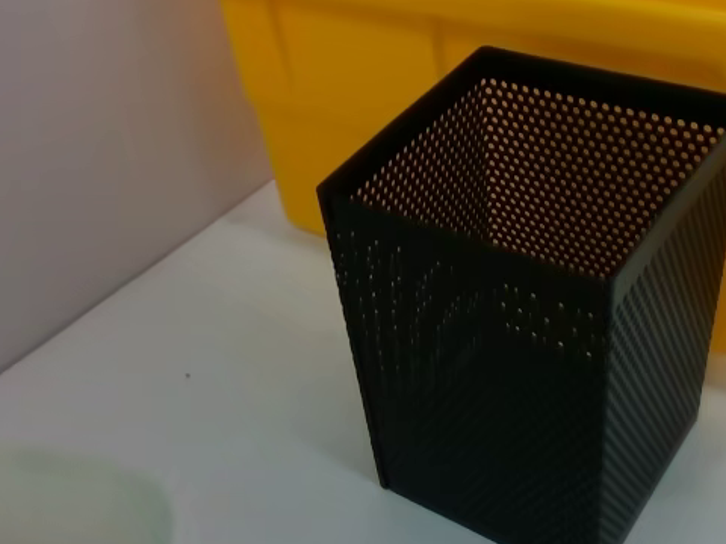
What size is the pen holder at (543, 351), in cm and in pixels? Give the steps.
True size ~ 13.3 cm
Edges: (465, 526), (553, 61)
Size in the image = sqrt((553 - 465)**2 + (526 - 61)**2) = 473 px
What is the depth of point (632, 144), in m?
0.243
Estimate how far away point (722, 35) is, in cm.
22.4
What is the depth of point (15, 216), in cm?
31.9
